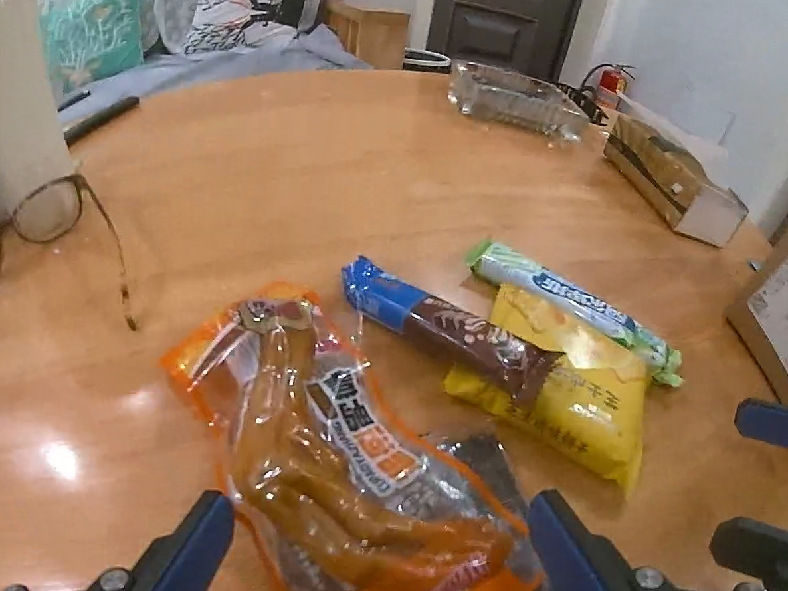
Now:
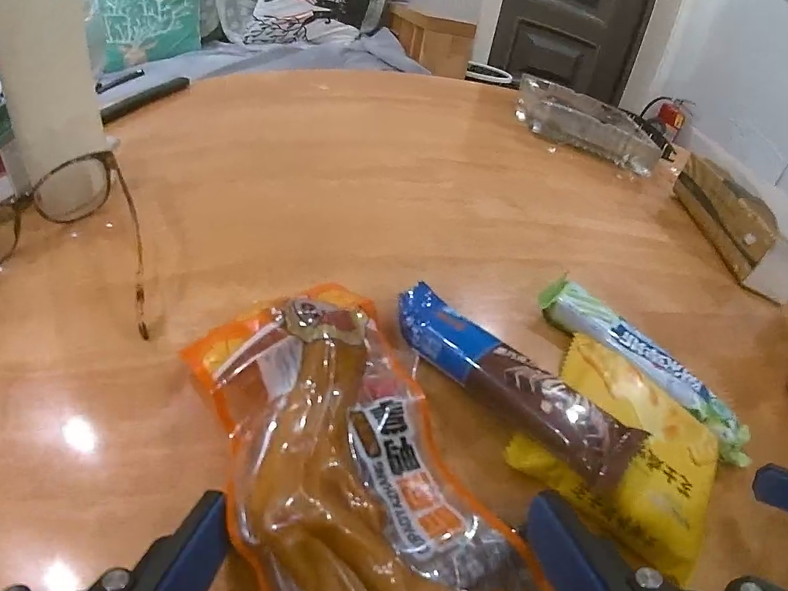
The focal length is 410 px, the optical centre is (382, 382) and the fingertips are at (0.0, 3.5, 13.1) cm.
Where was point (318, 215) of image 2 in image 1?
[273, 210]
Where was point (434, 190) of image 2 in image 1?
[376, 178]
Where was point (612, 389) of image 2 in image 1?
[534, 325]
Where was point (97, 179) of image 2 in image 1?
[69, 200]
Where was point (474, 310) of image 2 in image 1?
[410, 274]
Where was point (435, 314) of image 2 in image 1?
[374, 280]
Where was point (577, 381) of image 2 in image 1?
[502, 322]
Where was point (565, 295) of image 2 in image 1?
[490, 253]
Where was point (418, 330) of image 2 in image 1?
[360, 294]
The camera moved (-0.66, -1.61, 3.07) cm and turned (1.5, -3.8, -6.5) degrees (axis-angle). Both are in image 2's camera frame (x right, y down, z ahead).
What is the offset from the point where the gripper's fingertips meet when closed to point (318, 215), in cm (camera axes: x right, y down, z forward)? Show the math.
In image 1: (273, 210)
Lens distortion: too large to triangulate
Depth by eye ≈ 21.1 cm
Right of the camera ≈ -3.5 cm
Down from the camera ≈ -9.3 cm
From the fingertips = (right, down, depth) − fingertips = (-3.5, -9.3, 21.1) − (0.0, 3.5, 13.1) = (-3.5, -12.8, 8.0) cm
Would the fingertips close on that exact spot? no
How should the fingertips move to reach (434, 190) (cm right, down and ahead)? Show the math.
In image 1: (376, 178)
Lens distortion: too large to triangulate
Depth by eye ≈ 24.1 cm
Right of the camera ≈ 3.3 cm
Down from the camera ≈ -12.4 cm
From the fingertips = (right, down, depth) − fingertips = (3.3, -12.4, 24.1) − (0.0, 3.5, 13.1) = (3.3, -15.9, 11.0) cm
Would the fingertips close on that exact spot? no
